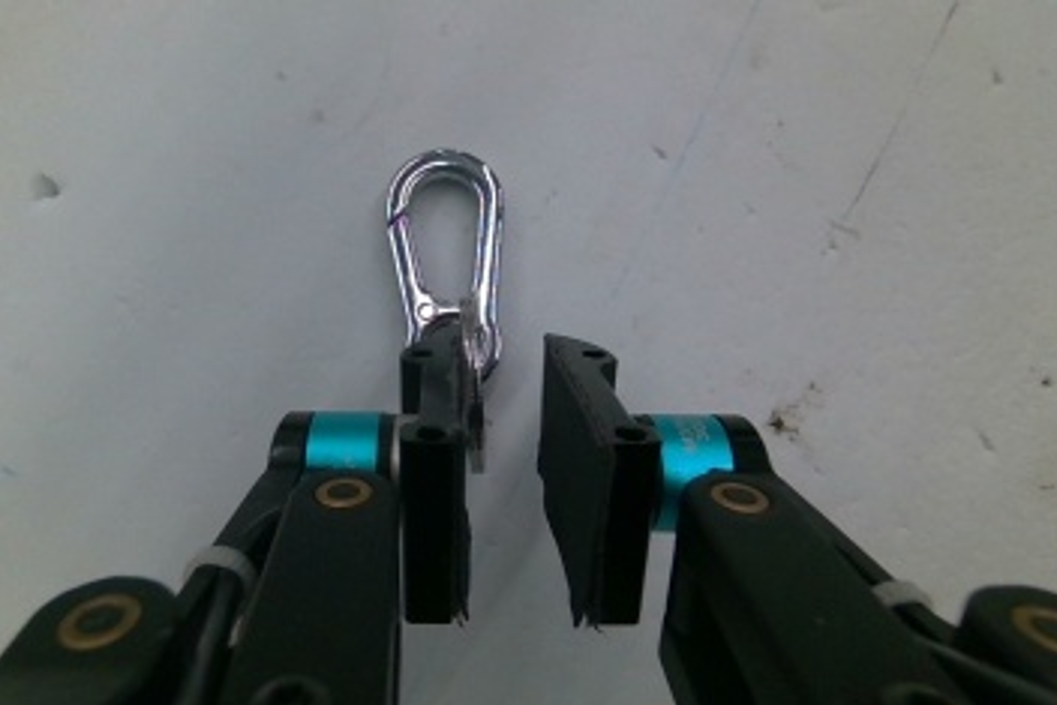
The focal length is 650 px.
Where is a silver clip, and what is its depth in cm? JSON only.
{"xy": [436, 166], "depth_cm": 12.9}
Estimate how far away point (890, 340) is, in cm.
12.4
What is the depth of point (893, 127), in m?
0.129
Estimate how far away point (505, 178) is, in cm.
13.0
